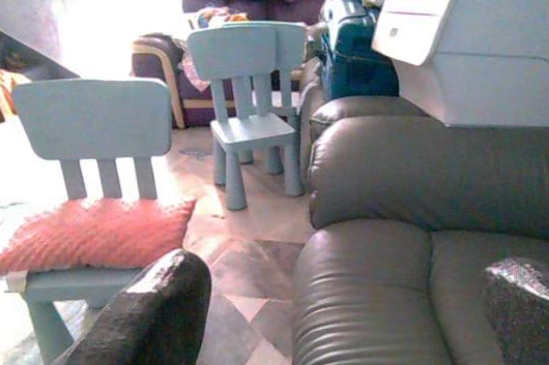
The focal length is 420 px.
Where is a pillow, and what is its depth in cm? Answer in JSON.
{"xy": [112, 233], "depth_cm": 96.2}
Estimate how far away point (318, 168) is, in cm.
83.7
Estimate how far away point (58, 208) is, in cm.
106.3
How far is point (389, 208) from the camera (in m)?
0.816
